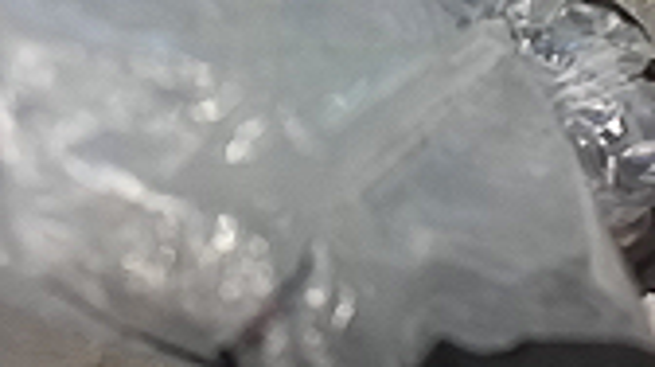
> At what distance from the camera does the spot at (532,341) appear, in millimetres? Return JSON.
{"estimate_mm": 78}
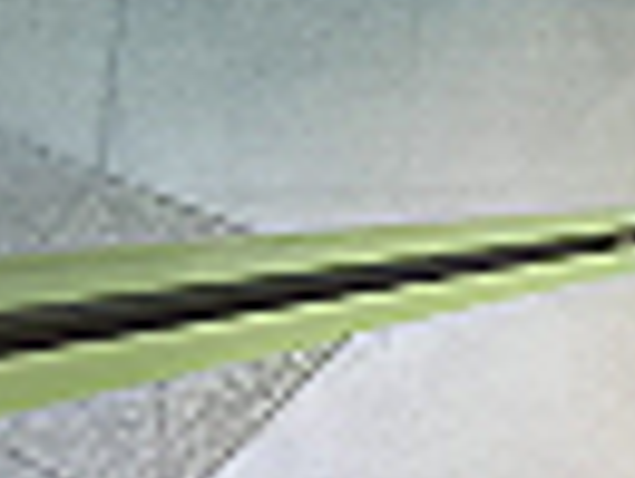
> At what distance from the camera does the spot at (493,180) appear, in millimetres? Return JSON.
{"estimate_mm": 1187}
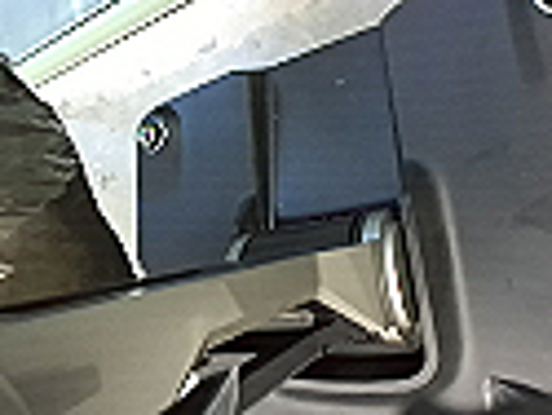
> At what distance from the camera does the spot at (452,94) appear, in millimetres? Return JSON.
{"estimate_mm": 396}
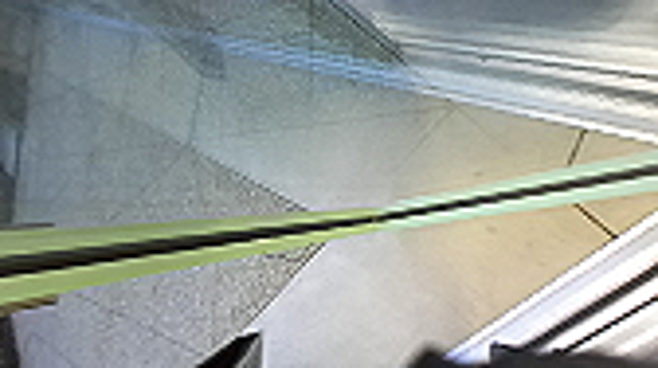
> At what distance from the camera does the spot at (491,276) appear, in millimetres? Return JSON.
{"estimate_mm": 975}
